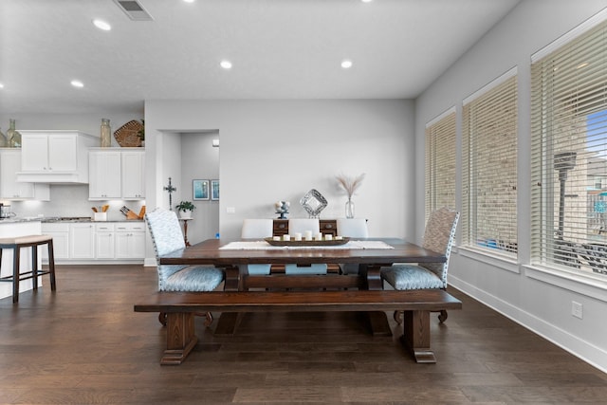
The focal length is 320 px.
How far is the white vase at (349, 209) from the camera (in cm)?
554.3
